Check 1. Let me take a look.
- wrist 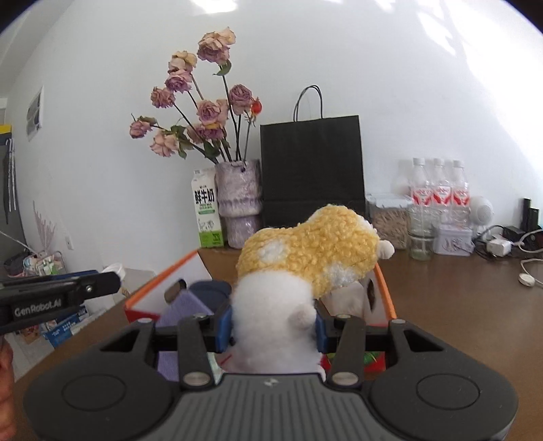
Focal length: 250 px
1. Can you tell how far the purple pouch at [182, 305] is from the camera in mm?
Around 241 millimeters
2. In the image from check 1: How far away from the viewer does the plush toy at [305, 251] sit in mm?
Around 141 millimeters
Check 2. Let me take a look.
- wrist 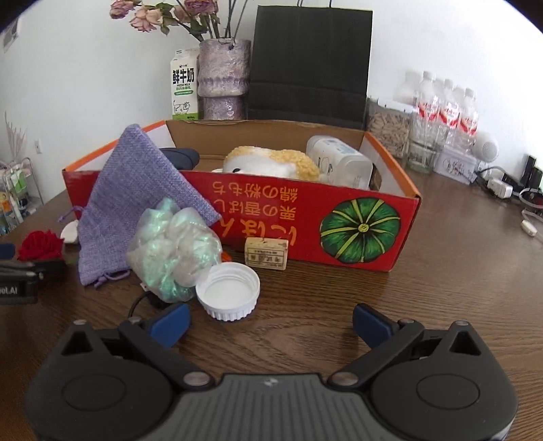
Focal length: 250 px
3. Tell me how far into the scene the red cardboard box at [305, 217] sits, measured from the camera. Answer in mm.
Around 176 millimeters
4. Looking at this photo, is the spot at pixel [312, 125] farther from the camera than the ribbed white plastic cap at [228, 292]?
Yes
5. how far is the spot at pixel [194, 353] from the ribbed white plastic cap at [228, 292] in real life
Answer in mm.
Around 44 millimeters
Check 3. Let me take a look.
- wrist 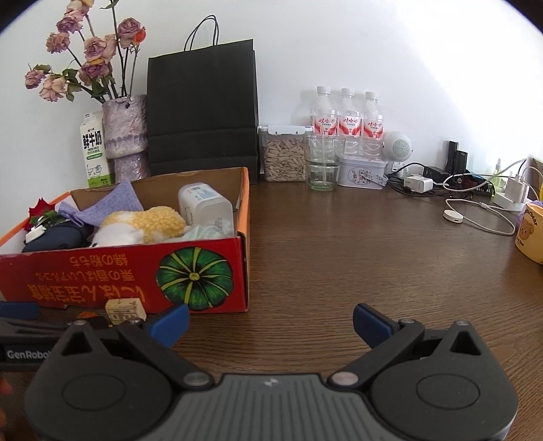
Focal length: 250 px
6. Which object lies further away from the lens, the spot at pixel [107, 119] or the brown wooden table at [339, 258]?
The spot at pixel [107, 119]
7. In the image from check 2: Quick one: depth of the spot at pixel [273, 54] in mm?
Around 431 millimeters
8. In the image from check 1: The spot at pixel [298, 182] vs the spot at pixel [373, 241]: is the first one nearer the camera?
No
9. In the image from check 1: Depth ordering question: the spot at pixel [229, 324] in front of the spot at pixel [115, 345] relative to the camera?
No
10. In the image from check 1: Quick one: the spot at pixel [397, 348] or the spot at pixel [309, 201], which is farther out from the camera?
The spot at pixel [309, 201]
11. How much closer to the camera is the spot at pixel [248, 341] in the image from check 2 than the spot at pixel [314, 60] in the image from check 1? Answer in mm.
426 millimeters
